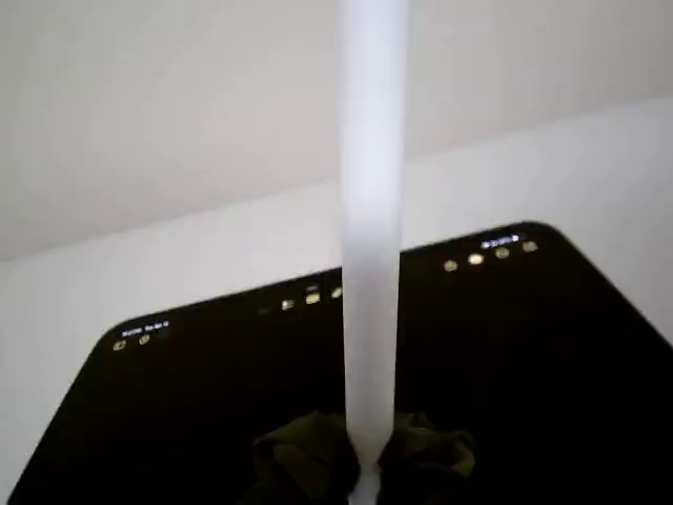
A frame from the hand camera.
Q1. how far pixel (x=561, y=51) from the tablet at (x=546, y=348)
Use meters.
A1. 0.252 m

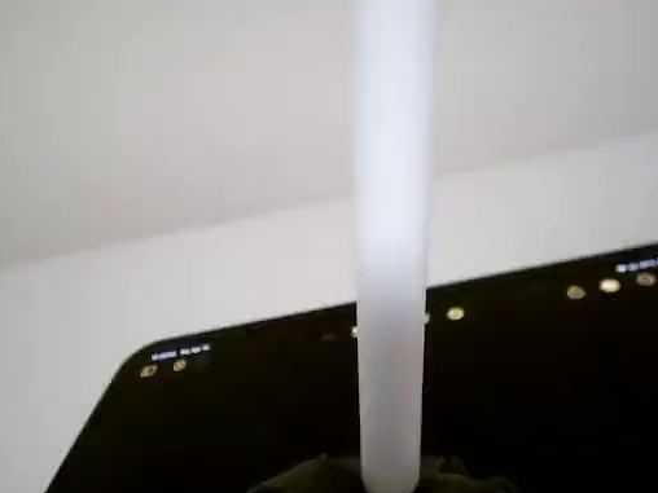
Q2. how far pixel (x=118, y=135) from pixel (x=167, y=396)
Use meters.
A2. 0.223 m

